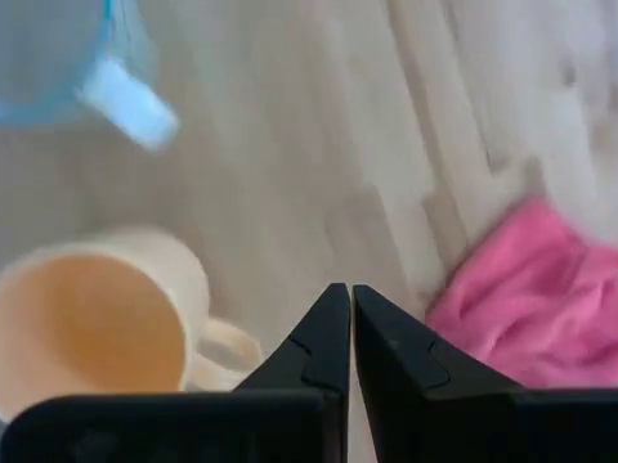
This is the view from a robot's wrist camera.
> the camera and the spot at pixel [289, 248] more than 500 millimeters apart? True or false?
False
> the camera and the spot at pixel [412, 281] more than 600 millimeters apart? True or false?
False
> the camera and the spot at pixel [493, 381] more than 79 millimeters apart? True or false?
False
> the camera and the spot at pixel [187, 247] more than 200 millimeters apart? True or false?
True
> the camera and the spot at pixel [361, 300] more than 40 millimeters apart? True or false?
True
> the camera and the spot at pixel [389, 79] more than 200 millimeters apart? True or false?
True
